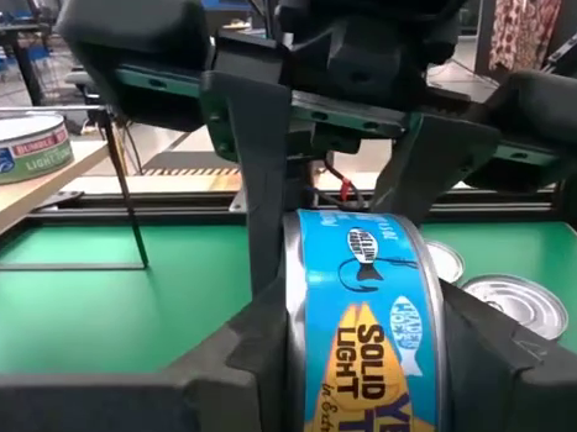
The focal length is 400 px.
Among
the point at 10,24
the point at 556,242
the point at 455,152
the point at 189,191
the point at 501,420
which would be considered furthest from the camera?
the point at 10,24

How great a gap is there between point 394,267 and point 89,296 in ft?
1.347

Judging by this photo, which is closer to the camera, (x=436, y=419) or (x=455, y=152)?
(x=436, y=419)

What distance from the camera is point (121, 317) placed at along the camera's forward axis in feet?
1.289

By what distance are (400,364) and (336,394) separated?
0.55 inches

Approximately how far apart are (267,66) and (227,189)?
484mm

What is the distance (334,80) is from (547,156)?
0.276ft

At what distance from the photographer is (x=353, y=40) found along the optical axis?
0.126 metres

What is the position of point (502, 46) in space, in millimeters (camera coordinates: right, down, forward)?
(2024, -1613, 3622)

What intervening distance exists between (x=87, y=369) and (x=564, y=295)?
0.435 metres

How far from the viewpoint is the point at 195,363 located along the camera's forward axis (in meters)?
0.062

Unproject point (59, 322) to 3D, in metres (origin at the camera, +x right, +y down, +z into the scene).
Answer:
(-0.215, 0.101, 0.394)

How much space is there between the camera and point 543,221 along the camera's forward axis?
0.485m

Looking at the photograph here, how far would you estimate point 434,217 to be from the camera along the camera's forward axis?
50.2 centimetres

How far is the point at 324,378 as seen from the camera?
7.8cm

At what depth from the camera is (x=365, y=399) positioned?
0.077 metres

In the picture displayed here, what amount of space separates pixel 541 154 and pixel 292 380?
124 mm

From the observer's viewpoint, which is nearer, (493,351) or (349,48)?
(493,351)

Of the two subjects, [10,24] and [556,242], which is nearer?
[556,242]

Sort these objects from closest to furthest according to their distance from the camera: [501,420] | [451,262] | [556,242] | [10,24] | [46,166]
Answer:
[501,420]
[46,166]
[451,262]
[556,242]
[10,24]

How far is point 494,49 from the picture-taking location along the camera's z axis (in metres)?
3.780

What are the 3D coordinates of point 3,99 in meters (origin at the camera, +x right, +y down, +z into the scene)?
(-2.473, -1.016, 3.695)

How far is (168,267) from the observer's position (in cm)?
46.1
